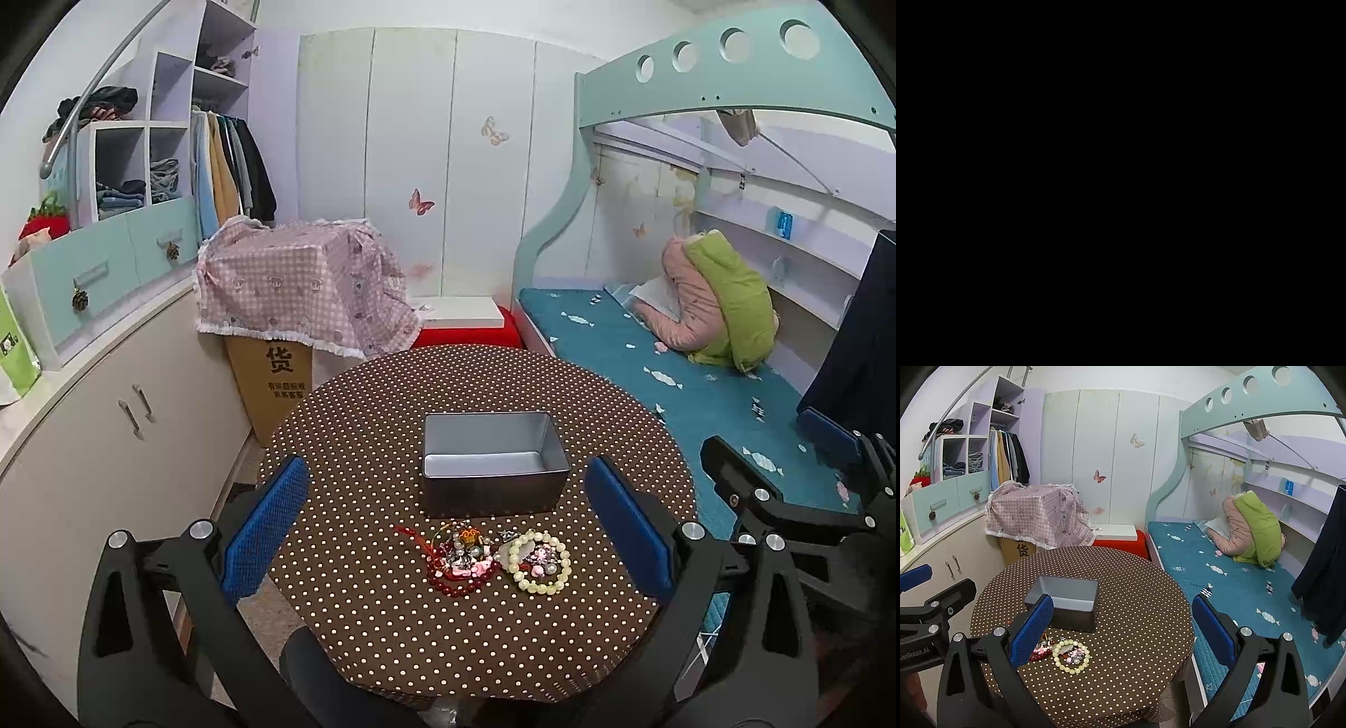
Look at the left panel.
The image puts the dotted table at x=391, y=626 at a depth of twenty-three centimetres.
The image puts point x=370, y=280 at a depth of one hundred thirty-eight centimetres.
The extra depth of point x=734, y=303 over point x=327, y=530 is seventy-one centimetres.
